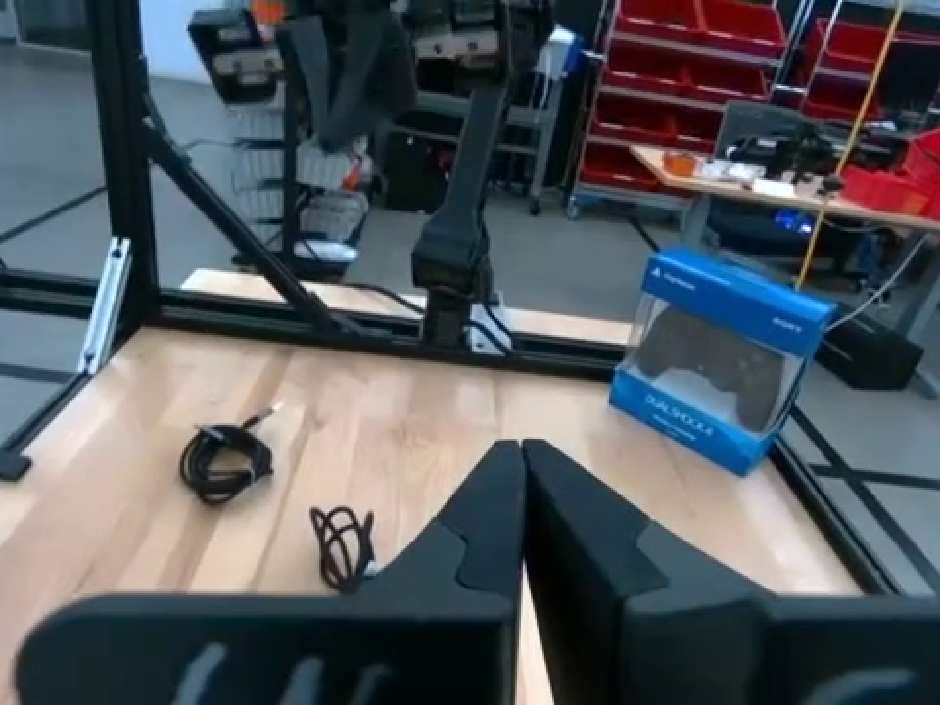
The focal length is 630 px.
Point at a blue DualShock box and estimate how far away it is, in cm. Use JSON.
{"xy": [717, 373], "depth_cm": 64.5}
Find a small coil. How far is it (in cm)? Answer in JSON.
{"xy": [228, 461], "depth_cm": 55.1}
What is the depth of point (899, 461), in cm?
223.2
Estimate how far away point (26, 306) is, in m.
0.731
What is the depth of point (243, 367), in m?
0.697
